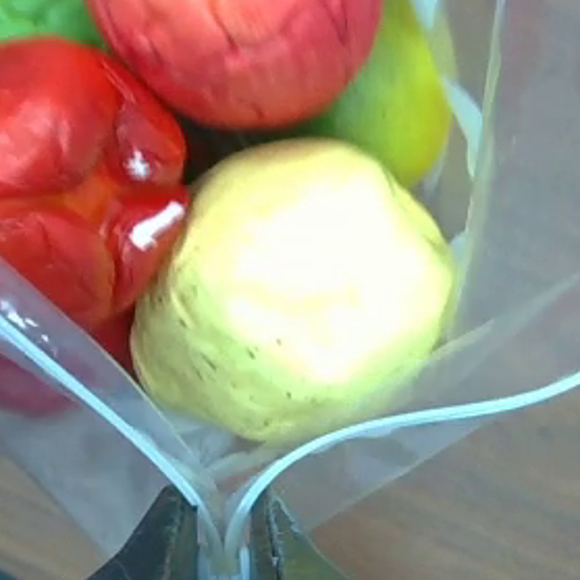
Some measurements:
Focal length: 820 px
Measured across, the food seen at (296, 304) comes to 63 millimeters.
